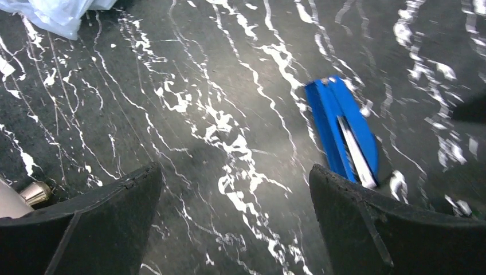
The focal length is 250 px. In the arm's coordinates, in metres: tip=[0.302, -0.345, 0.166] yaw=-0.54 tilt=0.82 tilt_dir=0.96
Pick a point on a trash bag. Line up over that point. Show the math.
Trash bag: at (54, 14)
Going straight down, the gripper lands at: (227, 146)
Error right in the image ≈ -0.154 m
Error up in the image ≈ 0.123 m
Image right, in the arm's axes = (cos(yaw), sin(yaw)) = (cos(-0.54), sin(-0.54)) = (0.858, -0.514)
Image up, in the arm's axes = (-sin(yaw), cos(yaw)) = (0.514, 0.858)
Move = error right * image right + error up * image up = -0.154 * (0.858, -0.514) + 0.123 * (0.514, 0.858) = (-0.069, 0.185) m
Target = tip + move = (0.302, -0.345) + (-0.069, 0.185) = (0.233, -0.160) m
Length of the move = sqrt((-0.069)^2 + 0.185^2) = 0.197 m
Lined up already (within 0.02 m)? 0.197 >= 0.02, so no
